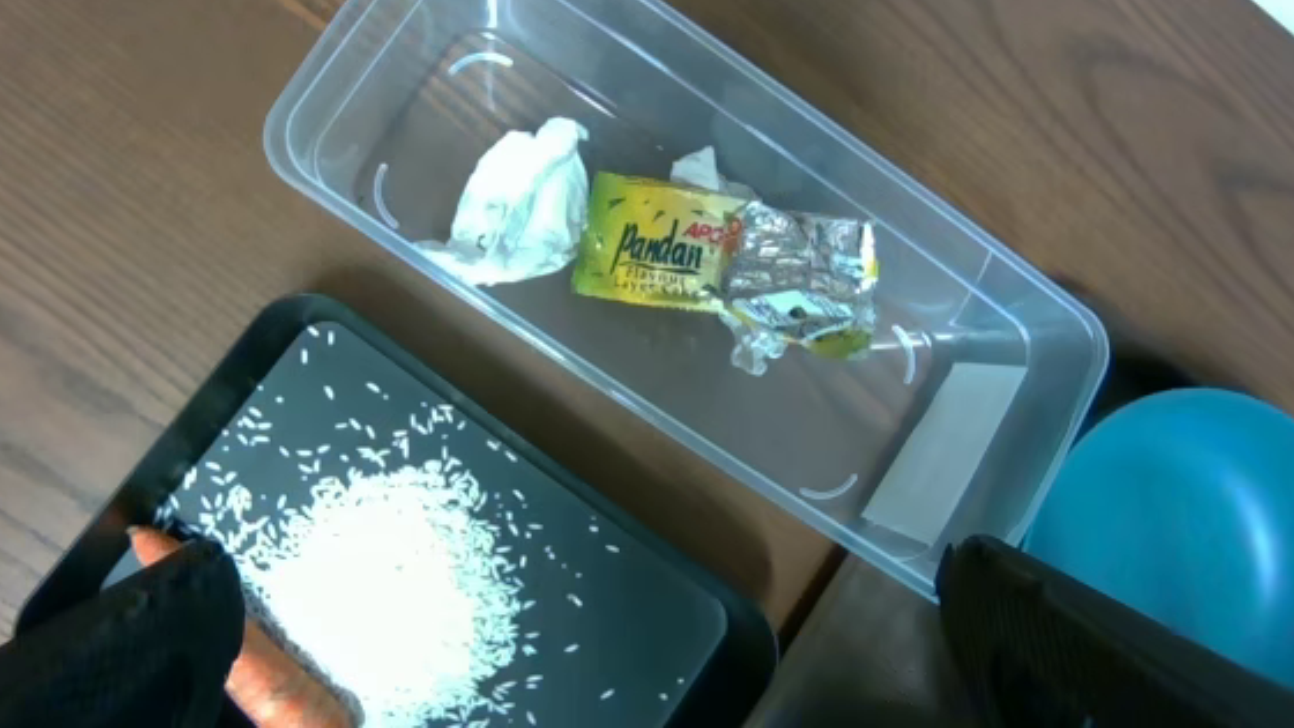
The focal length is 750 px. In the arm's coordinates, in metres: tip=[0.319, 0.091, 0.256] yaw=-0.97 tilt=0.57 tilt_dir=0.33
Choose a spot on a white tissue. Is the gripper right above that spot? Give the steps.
White tissue: pixel (525, 195)
Going straight down, the gripper lands at: (488, 433)
Gap right in the image ~ 0.013 m
Gap up in the image ~ 0.105 m
Image right, in the arm's axes = (cos(yaw), sin(yaw)) = (cos(-0.97), sin(-0.97)) = (0.565, -0.825)
Image up, in the arm's axes = (-sin(yaw), cos(yaw)) = (0.825, 0.565)
Move = gap right * image right + gap up * image up = 0.013 * (0.565, -0.825) + 0.105 * (0.825, 0.565) = (0.094, 0.049) m
Goal = tip + move = (0.319, 0.091) + (0.094, 0.049) = (0.413, 0.140) m
Length of the move = sqrt(0.094**2 + 0.049**2) = 0.106 m
Lined up (within 0.02 m)? 0.106 >= 0.02, so no
